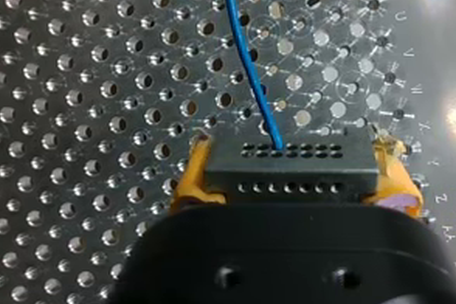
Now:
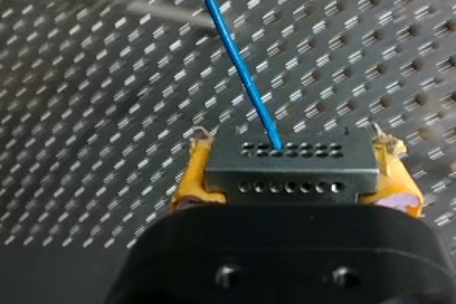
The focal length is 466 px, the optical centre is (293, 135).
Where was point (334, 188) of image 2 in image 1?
moved
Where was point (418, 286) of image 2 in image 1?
on the gripper
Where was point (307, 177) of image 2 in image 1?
moved
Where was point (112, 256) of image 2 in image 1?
out of view
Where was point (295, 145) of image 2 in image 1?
on the gripper
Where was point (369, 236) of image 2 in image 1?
on the gripper
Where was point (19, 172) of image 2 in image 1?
out of view
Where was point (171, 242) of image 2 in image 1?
on the gripper
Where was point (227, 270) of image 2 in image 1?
on the gripper
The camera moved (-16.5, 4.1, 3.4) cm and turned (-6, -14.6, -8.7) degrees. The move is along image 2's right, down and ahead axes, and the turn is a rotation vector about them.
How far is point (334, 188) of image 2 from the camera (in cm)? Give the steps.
Match in image 1: it moved, so can't triangulate
Depth ≈ 11.1 cm
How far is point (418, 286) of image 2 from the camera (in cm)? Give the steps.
Match in image 1: it moves with the camera, so can't triangulate
Depth ≈ 7.0 cm
